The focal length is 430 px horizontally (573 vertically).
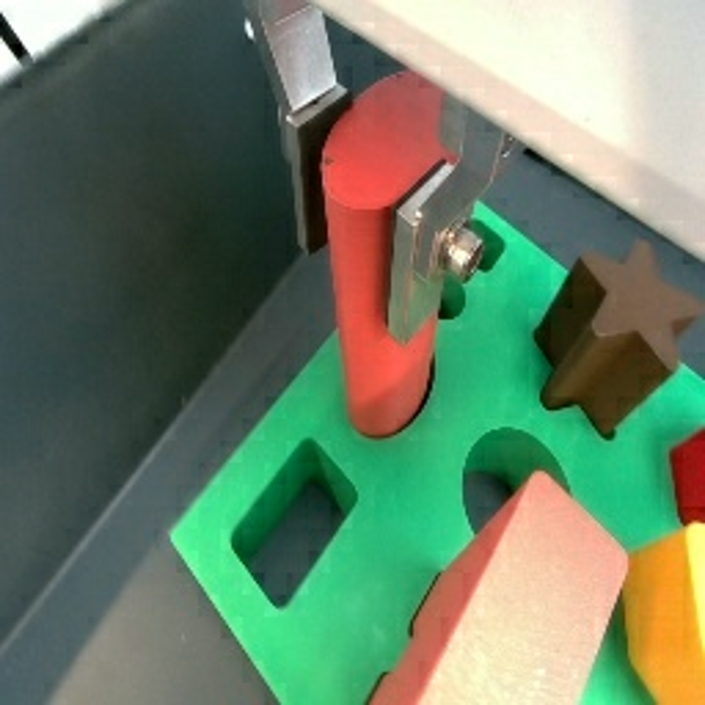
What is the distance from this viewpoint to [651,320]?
184mm

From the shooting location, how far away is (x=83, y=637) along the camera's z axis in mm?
215

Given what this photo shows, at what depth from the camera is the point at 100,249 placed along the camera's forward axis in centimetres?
20.0

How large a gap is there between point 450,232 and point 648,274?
0.140 meters

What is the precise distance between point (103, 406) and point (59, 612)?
0.271 ft

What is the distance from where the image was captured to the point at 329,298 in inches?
11.83

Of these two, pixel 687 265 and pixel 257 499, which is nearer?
pixel 257 499

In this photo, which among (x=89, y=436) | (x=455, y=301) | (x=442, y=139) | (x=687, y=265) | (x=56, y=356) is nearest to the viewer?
(x=442, y=139)

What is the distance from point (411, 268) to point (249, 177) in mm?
169

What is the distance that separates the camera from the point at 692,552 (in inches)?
5.79

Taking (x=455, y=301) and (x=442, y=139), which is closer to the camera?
(x=442, y=139)

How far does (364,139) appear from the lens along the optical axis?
12.4 cm

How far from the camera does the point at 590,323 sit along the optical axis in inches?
7.25

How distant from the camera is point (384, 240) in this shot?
12.2 centimetres

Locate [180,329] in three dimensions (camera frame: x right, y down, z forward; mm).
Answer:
(-95, -10, 248)

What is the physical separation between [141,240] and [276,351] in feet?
0.322

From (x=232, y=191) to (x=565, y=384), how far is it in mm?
196

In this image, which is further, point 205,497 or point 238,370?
point 238,370

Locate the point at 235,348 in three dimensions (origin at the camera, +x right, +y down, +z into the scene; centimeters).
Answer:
(-7.2, -0.2, 28.3)

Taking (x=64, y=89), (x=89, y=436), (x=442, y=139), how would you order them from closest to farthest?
1. (x=442, y=139)
2. (x=64, y=89)
3. (x=89, y=436)

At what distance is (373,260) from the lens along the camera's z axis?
0.127m

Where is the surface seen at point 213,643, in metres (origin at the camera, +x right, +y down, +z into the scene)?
(-0.067, 0.111, 0.217)

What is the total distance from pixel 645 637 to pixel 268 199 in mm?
252
